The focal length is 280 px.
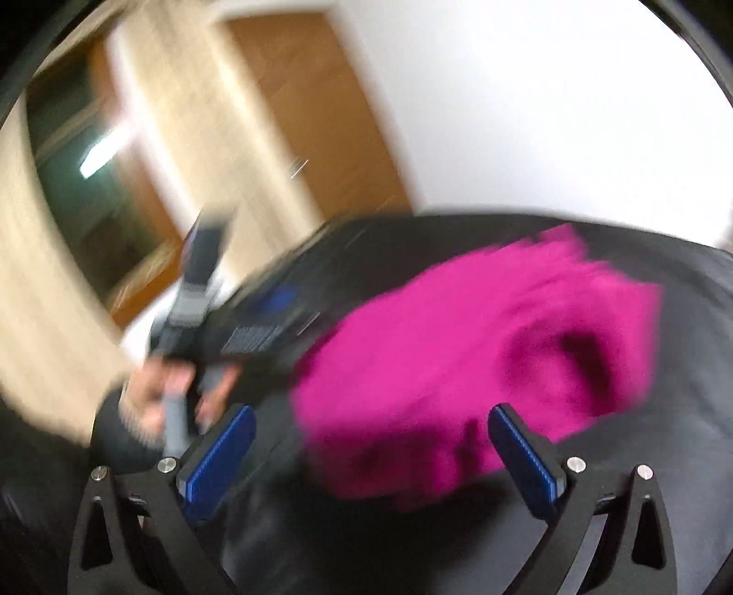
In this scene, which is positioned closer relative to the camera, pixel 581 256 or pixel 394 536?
pixel 394 536

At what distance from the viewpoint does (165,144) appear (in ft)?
2.600

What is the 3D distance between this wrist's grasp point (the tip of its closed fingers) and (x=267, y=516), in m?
0.133

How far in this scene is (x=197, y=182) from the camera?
94.1 cm

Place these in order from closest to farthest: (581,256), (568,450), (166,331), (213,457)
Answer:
1. (213,457)
2. (568,450)
3. (166,331)
4. (581,256)

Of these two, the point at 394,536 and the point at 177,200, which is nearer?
the point at 394,536

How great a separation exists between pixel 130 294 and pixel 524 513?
141.6cm

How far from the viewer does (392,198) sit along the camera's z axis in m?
1.779

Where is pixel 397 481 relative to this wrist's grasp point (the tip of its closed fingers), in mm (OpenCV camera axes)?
(15, 59, 18)

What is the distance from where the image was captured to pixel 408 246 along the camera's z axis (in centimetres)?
43.0

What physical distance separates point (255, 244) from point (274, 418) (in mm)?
1098

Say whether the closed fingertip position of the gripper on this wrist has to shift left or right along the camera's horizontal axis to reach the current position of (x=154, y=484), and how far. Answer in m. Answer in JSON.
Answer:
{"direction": "left", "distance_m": 0.062}

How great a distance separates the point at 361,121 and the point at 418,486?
189.8 centimetres

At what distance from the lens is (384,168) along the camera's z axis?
1677 millimetres

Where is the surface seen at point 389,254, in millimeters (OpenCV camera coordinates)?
(31, -103, 434)

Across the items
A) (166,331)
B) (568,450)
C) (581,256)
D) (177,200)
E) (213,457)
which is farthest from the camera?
(177,200)

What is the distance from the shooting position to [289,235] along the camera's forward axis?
3.969 feet

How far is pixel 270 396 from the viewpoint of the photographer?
0.267 meters

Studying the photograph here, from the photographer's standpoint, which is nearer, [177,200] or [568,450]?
[568,450]

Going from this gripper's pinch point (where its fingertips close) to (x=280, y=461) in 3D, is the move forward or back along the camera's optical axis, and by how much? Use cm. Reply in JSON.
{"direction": "forward", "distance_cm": 6.8}

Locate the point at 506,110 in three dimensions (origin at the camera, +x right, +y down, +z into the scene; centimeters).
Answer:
(70.1, -107.6, 102.8)

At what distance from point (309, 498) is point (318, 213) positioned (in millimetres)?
1506

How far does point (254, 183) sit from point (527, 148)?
4.446ft

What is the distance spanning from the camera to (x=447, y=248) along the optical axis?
379mm

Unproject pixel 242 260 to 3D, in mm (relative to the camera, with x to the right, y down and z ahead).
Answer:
(-572, -267, 1156)

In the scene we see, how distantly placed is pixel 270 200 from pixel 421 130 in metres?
1.049

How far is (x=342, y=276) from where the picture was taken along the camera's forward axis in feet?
1.423
